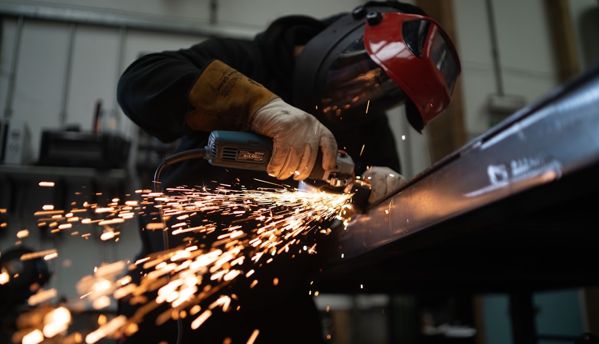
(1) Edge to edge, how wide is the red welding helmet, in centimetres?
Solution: Around 21.1 cm
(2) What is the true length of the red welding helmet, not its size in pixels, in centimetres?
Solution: Around 33.4 cm
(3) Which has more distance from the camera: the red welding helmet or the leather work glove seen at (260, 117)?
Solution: The red welding helmet
